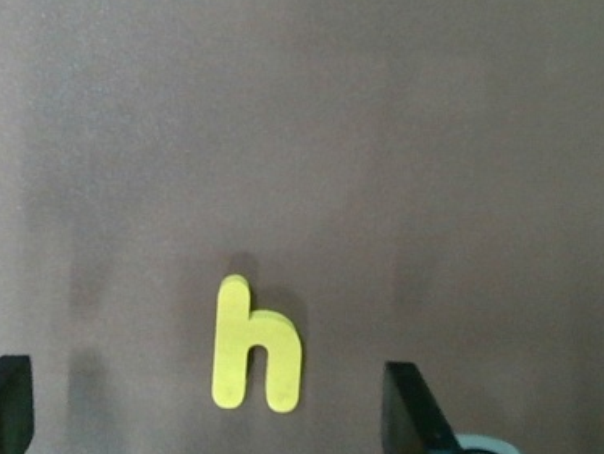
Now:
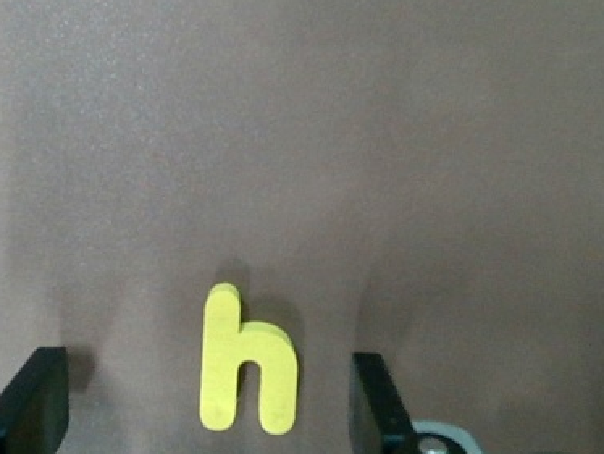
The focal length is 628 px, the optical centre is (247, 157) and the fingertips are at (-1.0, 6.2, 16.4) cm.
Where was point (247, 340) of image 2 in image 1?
[256, 326]
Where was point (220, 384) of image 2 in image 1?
[231, 366]
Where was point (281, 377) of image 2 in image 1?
[287, 360]
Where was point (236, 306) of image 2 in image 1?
[246, 295]
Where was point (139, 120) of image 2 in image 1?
[159, 125]
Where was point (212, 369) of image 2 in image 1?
[223, 352]
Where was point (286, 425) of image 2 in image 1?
[291, 404]
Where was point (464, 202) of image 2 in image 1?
[456, 205]
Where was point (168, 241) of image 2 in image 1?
[184, 236]
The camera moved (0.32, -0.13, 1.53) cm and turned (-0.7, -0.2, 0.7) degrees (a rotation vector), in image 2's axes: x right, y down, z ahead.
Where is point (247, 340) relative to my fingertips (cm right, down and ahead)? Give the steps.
In image 1: (256, 326)
Lens distortion: small
Corrected for the turn = (256, 326) rotated by (0.7, 0.2, -0.7) degrees = (260, 318)
Shift in y = 318 − 340 = -22 px
Pixels from centre = 318 − 157 = 161 px
Depth = (focal length × move down − pixels from centre × move ahead) ÷ shift = (628 × (-0.13) − 161 × 1.53) ÷ (-22) = (-81.64 − 246.33) ÷ (-22) = -327.97 ÷ (-22) = 14.9 cm
Right of the camera = (x − centre x) × depth ÷ focal length = (247 − 247) × 14.9 ÷ 628 = 0.0 cm
Down from the camera = (y − centre y) × depth ÷ focal length = (340 − 157) × 14.9 ÷ 628 = 4.3 cm
From the fingertips = (right, down, depth) − fingertips = (0.0, 4.3, 14.9) − (-1.0, 6.2, 16.4) = (1.0, -1.9, -1.5) cm
If I closed now, would that point be between the fingertips? no
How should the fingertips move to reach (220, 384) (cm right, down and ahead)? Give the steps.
In image 1: (231, 366)
Lens distortion: small
Corrected for the turn = (231, 366) rotated by (0.7, 0.2, -0.7) degrees = (236, 358)
Shift in y = 358 − 384 = -26 px
Pixels from centre = 358 − 157 = 201 px
Depth = (focal length × move down − pixels from centre × move ahead) ÷ shift = (628 × (-0.13) − 201 × 1.53) ÷ (-26) = (-81.64 − 307.53) ÷ (-26) = -389.17 ÷ (-26) = 15.0 cm
Right of the camera = (x − centre x) × depth ÷ focal length = (220 − 247) × 15.0 ÷ 628 = -0.6 cm
Down from the camera = (y − centre y) × depth ÷ focal length = (384 − 157) × 15.0 ÷ 628 = 5.4 cm
From the fingertips = (right, down, depth) − fingertips = (-0.6, 5.4, 15.0) − (-1.0, 6.2, 16.4) = (0.4, -0.8, -1.4) cm
If I closed now, would that point be between the fingertips? yes
